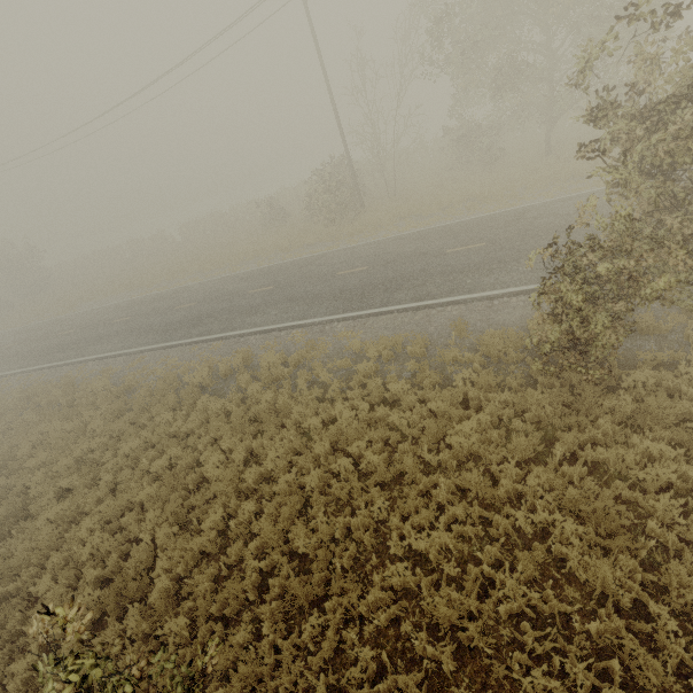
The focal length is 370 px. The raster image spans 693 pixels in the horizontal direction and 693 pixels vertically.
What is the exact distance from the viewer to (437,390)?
30.5ft

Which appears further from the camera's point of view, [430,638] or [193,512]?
[193,512]

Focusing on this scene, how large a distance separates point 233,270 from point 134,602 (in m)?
19.9

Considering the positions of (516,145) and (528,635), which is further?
(516,145)

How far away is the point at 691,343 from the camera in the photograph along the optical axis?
794cm

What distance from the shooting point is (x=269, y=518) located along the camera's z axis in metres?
7.97

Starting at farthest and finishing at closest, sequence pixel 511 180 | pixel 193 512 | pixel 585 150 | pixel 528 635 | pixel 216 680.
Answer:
pixel 511 180 → pixel 193 512 → pixel 585 150 → pixel 216 680 → pixel 528 635

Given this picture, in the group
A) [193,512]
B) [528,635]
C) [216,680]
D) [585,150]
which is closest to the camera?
[528,635]

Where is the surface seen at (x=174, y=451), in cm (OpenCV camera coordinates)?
(-485, 296, 1042)

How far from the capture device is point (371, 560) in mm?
6668

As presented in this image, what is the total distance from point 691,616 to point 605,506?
1.63 meters

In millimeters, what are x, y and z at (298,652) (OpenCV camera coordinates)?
(-767, 4923, 5971)

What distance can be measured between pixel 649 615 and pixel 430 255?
12712 mm

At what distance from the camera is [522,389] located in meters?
8.70

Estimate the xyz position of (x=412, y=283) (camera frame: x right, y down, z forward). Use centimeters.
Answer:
(251, -239, 1391)

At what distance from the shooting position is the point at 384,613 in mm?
6004

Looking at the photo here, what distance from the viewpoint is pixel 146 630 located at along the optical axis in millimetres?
6831

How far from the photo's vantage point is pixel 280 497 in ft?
26.6

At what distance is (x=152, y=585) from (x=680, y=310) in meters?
13.6

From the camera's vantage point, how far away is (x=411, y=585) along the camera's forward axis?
20.3 ft

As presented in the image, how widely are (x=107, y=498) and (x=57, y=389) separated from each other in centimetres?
936

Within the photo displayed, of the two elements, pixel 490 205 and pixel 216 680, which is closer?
pixel 216 680
